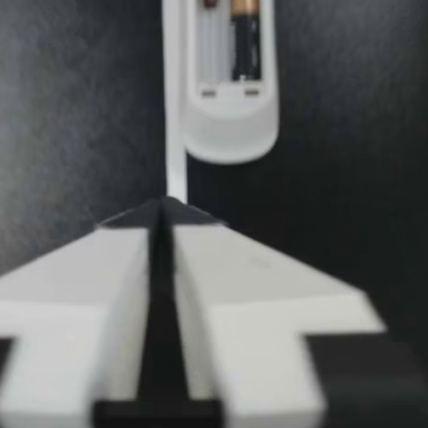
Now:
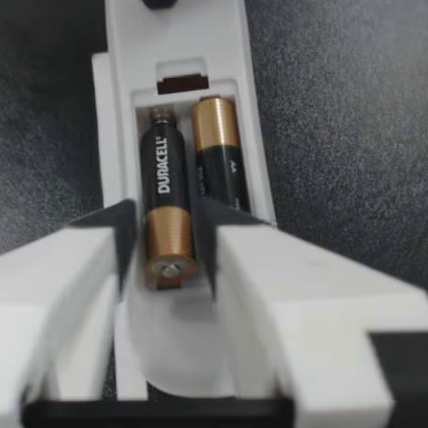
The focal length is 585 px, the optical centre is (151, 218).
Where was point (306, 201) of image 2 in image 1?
[296, 47]
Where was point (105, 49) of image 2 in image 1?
out of view
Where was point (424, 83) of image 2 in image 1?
out of view
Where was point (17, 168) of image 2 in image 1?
[107, 9]
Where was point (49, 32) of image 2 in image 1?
out of view
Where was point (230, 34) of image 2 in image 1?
out of view
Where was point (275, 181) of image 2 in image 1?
[278, 33]
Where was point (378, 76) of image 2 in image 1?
out of view
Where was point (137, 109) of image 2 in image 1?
out of view
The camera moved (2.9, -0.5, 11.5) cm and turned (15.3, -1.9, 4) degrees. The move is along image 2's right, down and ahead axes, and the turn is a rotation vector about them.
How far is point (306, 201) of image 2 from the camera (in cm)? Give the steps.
Match in image 1: (296, 47)
Lens distortion: small
With the camera's turn undone = (296, 47) rotated by (-15.3, 1.9, -4) degrees = (304, 197)
Shift in y = 197 - 201 = -4 px, too small to triangulate
Depth ≈ 18.8 cm
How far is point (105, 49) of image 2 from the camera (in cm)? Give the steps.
Match in image 1: out of view, so can't triangulate
Depth ≈ 21.2 cm
